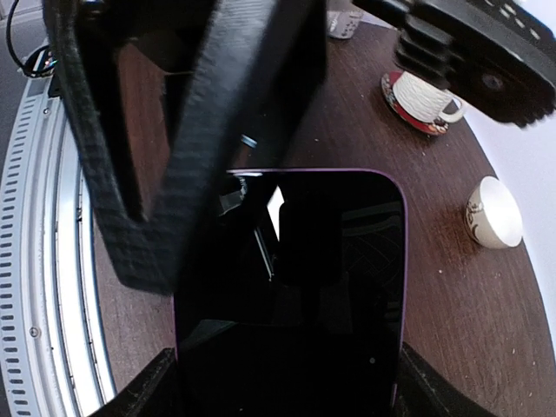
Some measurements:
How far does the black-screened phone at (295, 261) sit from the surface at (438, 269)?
0.357 metres

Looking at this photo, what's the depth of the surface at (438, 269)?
0.363 metres

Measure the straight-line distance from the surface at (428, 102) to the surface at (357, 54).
0.187 metres

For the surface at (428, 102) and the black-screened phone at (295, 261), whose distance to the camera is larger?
The surface at (428, 102)

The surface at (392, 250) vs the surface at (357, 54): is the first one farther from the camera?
No

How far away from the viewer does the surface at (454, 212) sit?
0.419 metres

